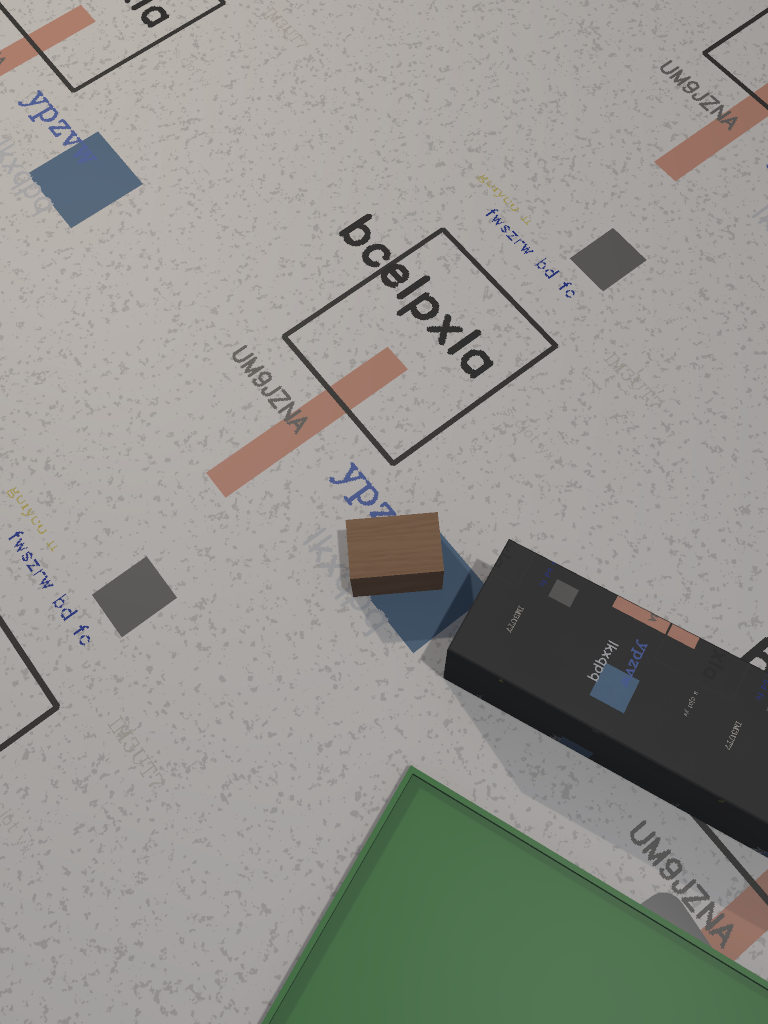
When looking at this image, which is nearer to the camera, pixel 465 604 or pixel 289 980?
pixel 289 980

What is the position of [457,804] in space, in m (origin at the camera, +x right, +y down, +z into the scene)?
(0.038, 0.151, 0.537)

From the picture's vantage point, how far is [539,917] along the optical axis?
20.33 inches

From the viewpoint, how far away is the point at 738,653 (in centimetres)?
56.5

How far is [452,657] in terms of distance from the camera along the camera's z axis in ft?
1.672

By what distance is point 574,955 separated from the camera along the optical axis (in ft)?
1.673

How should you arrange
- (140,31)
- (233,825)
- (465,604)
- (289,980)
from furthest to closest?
(140,31) > (465,604) > (233,825) > (289,980)

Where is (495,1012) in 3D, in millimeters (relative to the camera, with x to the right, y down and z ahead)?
(54, 242, 502)

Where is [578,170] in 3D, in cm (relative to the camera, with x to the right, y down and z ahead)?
(12.8, -22.5, 68.2)

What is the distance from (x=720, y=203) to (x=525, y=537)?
26.6 centimetres

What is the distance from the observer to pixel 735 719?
1.589 feet

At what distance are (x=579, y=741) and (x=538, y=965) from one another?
0.110 metres

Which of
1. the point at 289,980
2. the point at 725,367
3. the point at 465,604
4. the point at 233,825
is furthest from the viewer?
the point at 725,367

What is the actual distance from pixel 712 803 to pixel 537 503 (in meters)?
0.192

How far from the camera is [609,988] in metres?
0.504

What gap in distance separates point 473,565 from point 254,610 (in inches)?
4.95

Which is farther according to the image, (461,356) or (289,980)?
(461,356)

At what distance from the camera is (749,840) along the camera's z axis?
1.687ft

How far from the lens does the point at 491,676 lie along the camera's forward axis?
0.501 meters

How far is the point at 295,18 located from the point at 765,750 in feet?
1.896

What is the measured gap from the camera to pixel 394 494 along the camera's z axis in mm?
603

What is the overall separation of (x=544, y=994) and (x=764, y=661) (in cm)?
20.9
